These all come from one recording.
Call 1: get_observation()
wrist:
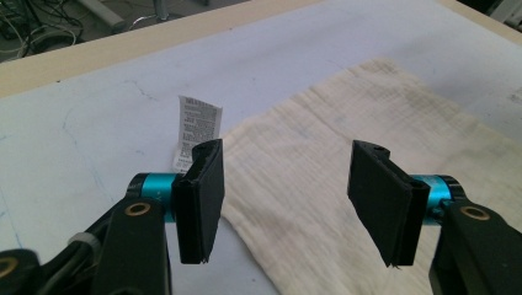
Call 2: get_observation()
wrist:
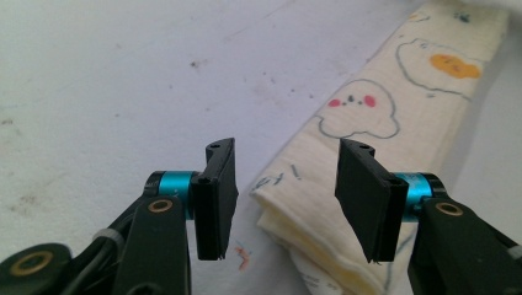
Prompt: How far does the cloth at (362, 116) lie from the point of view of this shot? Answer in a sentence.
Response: The depth is 17.1 cm.

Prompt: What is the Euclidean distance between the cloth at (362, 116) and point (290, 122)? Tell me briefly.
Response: 4.7 cm or so.

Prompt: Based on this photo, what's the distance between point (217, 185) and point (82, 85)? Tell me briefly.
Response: Around 15.0 cm.

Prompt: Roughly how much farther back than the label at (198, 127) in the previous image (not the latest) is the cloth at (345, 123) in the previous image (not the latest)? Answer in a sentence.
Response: The gap is 8.6 cm.

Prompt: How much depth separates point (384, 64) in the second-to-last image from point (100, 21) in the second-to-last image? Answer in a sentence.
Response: Point (100, 21) in the second-to-last image is 101.0 cm farther back.

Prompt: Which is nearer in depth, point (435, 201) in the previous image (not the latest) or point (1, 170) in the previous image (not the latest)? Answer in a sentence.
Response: Point (435, 201) in the previous image (not the latest) is nearer the lens.

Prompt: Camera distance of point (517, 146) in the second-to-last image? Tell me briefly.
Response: 28.8 cm.

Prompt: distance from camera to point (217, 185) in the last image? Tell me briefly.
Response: Somewhere near 7.4 cm.

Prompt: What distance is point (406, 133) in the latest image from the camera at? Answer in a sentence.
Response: The camera is 16.9 cm from point (406, 133) in the latest image.

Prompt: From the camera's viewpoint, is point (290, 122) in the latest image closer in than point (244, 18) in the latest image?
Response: Yes

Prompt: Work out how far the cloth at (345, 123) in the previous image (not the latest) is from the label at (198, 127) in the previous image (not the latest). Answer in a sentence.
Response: I get 15.5 cm.

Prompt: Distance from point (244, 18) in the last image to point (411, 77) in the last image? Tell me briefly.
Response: About 14.7 cm, straight-line.

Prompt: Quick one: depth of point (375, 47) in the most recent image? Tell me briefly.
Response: About 24.1 cm.

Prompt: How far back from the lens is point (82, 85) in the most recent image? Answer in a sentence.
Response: It's about 17.1 cm away.

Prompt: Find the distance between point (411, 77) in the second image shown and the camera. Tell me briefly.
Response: Around 19.7 cm.

